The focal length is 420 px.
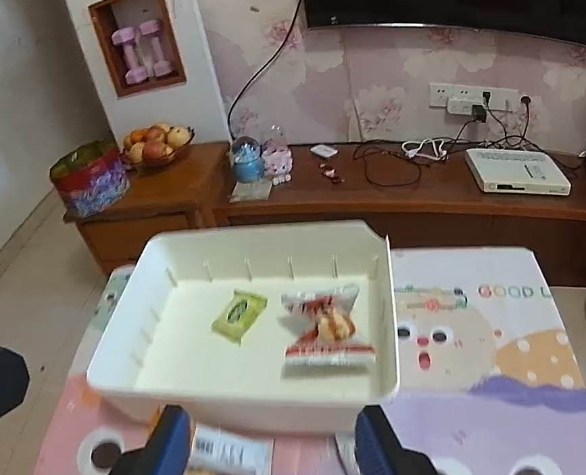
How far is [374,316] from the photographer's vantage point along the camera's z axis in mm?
486

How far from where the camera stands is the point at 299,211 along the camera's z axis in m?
1.27

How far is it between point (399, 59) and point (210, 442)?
132.7 centimetres

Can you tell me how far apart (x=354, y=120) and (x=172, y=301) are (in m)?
1.12

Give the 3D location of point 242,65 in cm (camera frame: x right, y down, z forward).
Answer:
(-16.9, -62.4, 138.4)

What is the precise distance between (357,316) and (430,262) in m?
0.14

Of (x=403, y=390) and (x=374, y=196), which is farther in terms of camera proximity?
(x=374, y=196)

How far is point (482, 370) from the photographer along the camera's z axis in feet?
1.34

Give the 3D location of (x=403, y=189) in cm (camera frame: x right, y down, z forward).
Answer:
(33.9, -15.5, 124.4)

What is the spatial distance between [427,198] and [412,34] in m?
0.57

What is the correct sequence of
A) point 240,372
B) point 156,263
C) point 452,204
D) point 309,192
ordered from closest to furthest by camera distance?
point 240,372 < point 156,263 < point 452,204 < point 309,192

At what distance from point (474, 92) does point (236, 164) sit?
0.87m

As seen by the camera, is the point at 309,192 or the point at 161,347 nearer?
the point at 161,347

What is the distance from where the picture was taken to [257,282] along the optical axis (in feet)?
1.85

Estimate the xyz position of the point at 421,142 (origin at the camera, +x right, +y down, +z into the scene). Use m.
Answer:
(0.474, -0.366, 1.461)

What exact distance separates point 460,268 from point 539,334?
14.7cm

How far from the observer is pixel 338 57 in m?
1.32

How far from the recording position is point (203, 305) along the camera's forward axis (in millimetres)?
547

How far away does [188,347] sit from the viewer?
49.2 cm

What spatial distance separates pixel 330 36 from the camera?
1279 mm

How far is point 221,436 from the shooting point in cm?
35.0

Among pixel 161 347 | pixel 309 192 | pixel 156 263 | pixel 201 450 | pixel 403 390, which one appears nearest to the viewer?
pixel 201 450
